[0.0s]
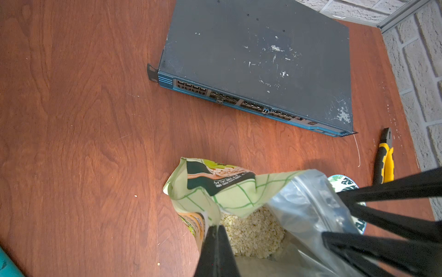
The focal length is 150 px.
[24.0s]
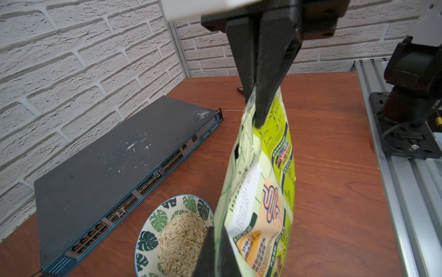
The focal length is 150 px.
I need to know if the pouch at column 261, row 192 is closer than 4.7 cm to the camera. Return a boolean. false
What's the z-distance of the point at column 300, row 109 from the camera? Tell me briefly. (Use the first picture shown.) Close to 32.7 cm.
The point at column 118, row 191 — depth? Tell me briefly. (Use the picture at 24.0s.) It's 32.3 cm away.
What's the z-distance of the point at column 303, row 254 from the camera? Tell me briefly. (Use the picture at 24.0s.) That's 21.9 cm.
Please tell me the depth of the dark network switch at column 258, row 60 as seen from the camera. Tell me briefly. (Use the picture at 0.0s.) 32.3 cm.
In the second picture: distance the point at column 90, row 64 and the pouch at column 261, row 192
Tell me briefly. I get 61.5 cm.
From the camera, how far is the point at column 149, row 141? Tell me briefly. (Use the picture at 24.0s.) Maybe 41.6 cm.
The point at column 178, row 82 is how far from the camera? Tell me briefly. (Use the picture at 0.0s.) I'd estimate 28.5 cm.
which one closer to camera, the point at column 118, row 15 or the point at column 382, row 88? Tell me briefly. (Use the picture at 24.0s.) Should be the point at column 382, row 88.
